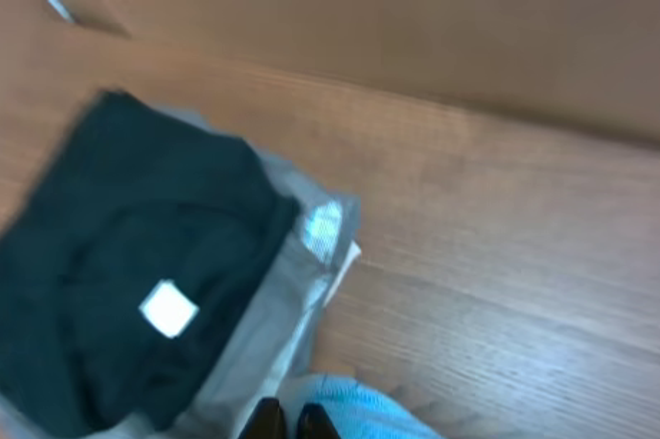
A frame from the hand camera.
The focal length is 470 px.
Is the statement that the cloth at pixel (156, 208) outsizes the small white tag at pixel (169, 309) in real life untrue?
no

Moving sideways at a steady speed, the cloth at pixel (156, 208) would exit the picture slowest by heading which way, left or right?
right

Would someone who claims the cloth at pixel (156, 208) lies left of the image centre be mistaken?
no

